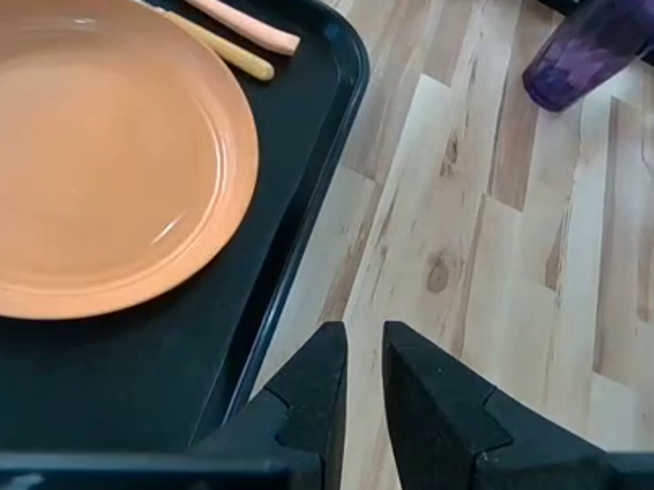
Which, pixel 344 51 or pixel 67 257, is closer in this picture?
pixel 67 257

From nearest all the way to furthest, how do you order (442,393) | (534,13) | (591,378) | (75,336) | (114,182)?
1. (442,393)
2. (75,336)
3. (114,182)
4. (591,378)
5. (534,13)

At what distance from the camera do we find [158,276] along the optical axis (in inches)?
12.86

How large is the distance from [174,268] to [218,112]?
0.13m

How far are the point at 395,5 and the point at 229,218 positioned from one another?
32.5 cm

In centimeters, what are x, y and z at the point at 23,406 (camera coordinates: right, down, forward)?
(-17.4, 9.3, 29.6)

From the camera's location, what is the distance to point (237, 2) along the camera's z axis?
1.539 feet

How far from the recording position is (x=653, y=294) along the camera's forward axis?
1.644 ft

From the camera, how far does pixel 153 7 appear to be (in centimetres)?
43.2

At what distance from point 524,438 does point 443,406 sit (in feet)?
0.04

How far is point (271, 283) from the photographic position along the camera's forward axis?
0.37 metres

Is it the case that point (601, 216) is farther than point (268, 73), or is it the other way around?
point (601, 216)

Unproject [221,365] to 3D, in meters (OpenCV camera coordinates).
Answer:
(-0.069, 0.079, 0.340)

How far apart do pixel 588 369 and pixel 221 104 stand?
1.207 ft

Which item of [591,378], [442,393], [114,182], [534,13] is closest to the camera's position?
[442,393]

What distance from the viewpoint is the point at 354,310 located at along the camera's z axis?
39.1 centimetres

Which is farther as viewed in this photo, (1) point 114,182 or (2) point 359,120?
(2) point 359,120

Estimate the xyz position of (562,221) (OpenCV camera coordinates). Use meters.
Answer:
(0.223, -0.022, 0.499)

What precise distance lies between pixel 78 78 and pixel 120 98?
0.106ft

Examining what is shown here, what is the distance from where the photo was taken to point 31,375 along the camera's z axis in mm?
303

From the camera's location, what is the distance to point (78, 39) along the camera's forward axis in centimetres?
39.0

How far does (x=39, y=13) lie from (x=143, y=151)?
0.409 ft

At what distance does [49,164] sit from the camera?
1.149 feet
